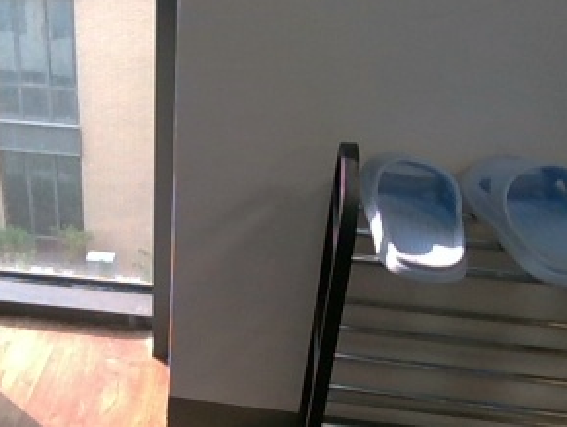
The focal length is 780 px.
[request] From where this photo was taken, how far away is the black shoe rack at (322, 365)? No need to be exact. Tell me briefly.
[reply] 0.83m from the camera.
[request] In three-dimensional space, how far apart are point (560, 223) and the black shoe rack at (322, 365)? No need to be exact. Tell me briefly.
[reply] 0.27m
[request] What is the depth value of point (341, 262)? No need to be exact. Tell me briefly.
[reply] Roughly 0.77m from the viewpoint.
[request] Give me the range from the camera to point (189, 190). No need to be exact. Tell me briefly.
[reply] Maybe 0.94m.
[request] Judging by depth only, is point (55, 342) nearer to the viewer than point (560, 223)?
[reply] nope
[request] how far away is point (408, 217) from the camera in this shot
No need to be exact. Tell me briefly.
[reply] Looks like 0.78m.
